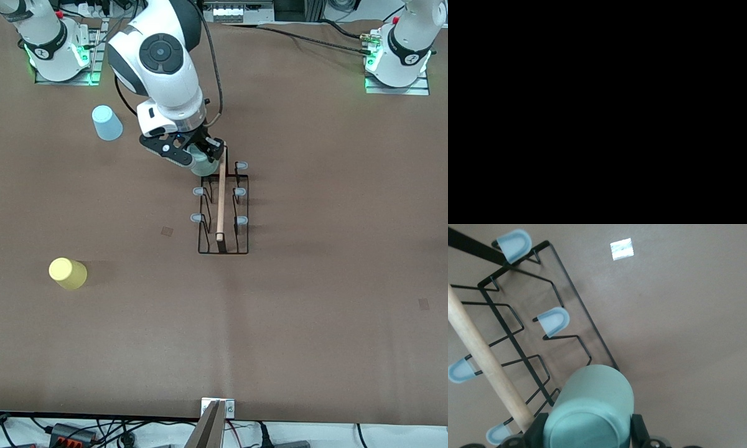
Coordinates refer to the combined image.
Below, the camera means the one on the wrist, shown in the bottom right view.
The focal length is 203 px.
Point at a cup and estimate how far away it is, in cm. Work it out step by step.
Location: (588, 419)
Edges: (549, 416), (630, 424)
Size in the image = √((630 − 549)² + (424 − 416)²) = 81 px
Physical size ≈ 5.3 cm
Depth = focal length × physical size ÷ size in the image = 203 × 5.3 ÷ 81 = 13.3 cm
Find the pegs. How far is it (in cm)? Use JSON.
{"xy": [553, 320], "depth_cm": 17.0}
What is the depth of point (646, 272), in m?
0.30
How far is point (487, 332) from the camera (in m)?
0.33
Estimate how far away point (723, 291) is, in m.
0.29
